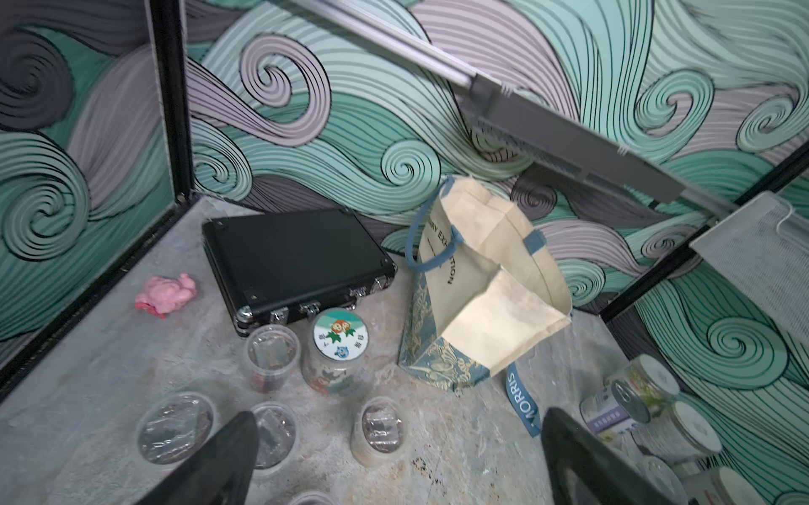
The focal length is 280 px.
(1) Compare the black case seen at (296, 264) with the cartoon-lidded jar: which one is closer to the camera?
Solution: cartoon-lidded jar
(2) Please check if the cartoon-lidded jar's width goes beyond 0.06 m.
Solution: yes
